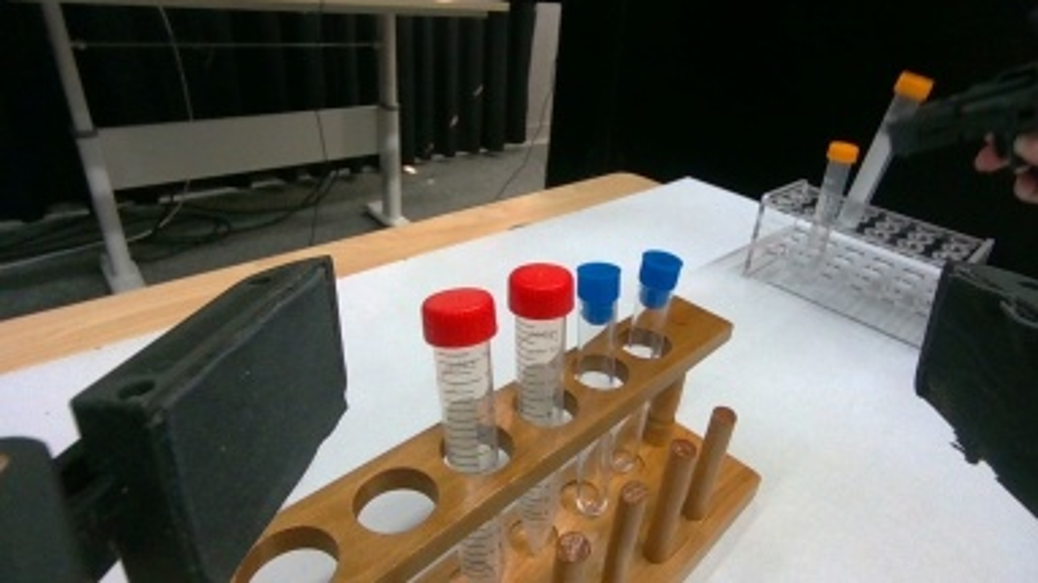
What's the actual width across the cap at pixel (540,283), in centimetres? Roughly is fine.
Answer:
2
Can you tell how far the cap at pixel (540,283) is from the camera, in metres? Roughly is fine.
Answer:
0.18
